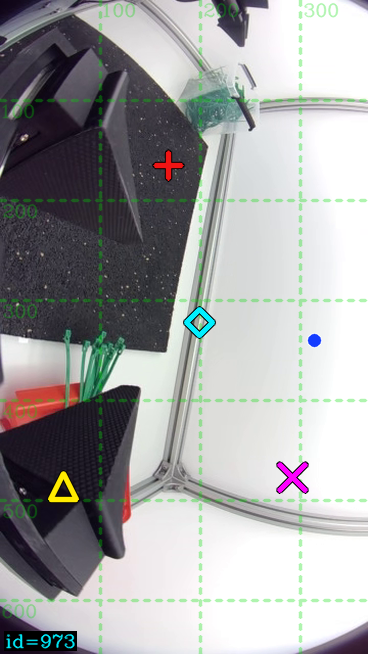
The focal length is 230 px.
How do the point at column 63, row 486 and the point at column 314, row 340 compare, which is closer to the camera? The point at column 63, row 486
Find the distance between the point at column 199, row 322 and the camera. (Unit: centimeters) 58.2 cm
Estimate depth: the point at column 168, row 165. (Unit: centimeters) 43.1 cm
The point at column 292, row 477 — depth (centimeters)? 43.0 cm
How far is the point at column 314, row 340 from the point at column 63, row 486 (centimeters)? 53.2 cm
